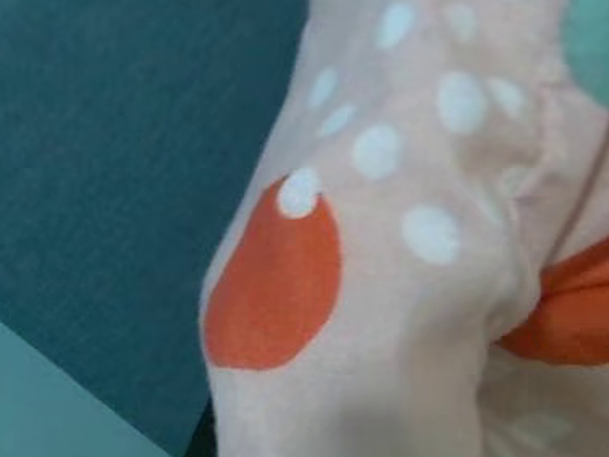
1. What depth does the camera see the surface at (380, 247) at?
Approximately 6.2 centimeters
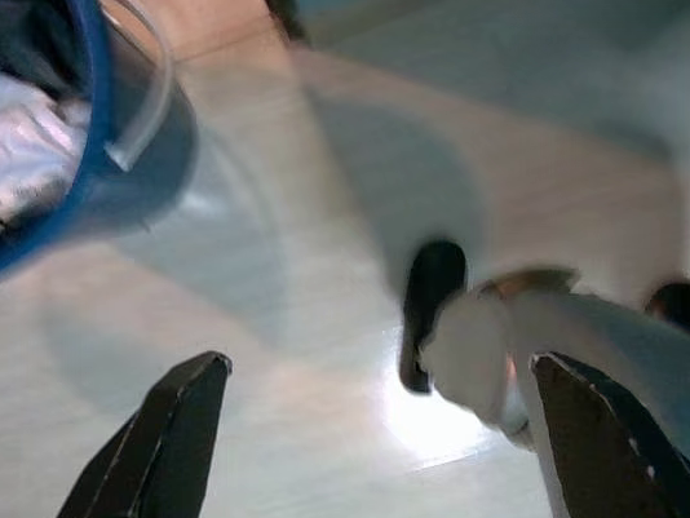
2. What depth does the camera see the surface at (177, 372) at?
Approximately 9.4 centimeters
